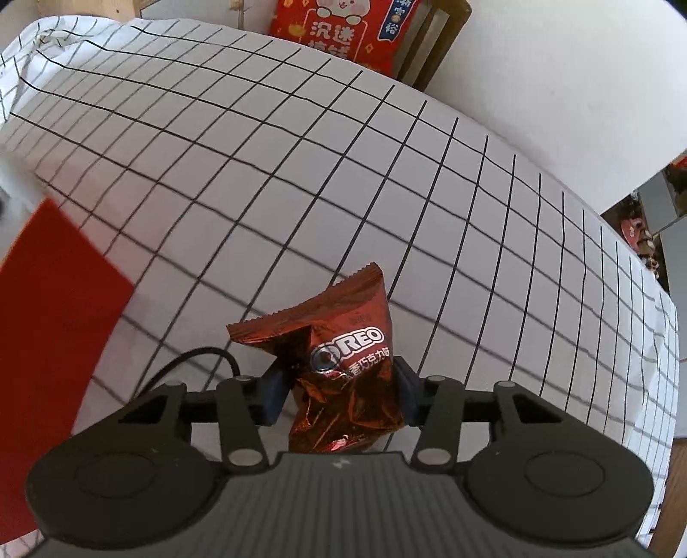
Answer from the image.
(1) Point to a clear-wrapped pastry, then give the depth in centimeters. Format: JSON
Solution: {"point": null, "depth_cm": null}
(2) Can you see the big red snack bag? Format: JSON
Solution: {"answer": true}
(3) Point (495, 235) — depth? Report lengths in centimeters. Format: JSON
Solution: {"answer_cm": 25.3}
(4) Depth order question: does the crumpled brown Oreo packet come after point (333, 194) going away from the camera? Format: JSON
Solution: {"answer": false}
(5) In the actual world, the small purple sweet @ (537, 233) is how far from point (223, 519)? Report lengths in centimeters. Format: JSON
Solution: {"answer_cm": null}
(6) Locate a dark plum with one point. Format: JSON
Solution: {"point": null}
